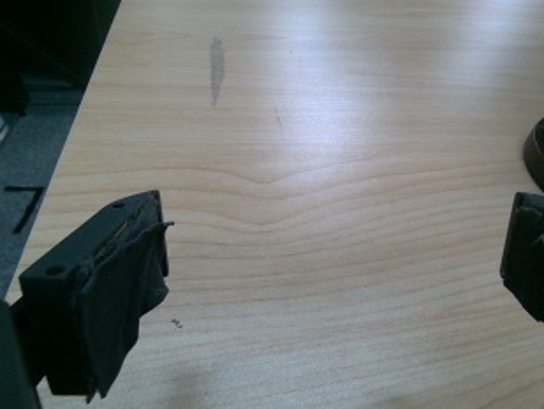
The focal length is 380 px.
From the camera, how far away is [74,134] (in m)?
0.197

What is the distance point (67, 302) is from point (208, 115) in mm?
165

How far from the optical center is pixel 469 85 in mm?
260

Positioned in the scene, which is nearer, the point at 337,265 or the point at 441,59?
the point at 337,265

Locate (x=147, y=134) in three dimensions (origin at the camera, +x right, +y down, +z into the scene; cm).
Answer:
(-6.4, -3.6, 20.0)

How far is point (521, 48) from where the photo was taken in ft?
1.033

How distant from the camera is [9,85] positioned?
52.75 inches

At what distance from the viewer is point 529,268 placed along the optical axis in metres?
0.082

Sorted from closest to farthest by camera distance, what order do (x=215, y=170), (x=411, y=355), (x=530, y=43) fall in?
(x=411, y=355), (x=215, y=170), (x=530, y=43)

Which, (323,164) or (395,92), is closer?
(323,164)

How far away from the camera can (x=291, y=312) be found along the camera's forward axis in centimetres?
13.3

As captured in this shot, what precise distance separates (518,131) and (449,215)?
100mm

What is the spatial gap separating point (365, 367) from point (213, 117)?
15.0 cm

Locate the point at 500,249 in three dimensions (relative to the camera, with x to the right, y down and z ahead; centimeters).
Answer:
(9.8, 1.9, 15.7)

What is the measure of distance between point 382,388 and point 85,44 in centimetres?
147.9

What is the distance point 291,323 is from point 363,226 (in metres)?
0.055

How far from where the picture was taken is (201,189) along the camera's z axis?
0.174 meters

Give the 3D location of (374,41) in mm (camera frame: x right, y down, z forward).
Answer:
(83, -132, 303)

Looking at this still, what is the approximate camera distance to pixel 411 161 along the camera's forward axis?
196mm

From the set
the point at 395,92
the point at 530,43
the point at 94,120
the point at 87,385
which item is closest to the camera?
the point at 87,385

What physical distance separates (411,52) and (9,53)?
4.690 feet

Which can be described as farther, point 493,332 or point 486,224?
point 486,224

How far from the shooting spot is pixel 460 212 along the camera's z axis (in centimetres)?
17.2
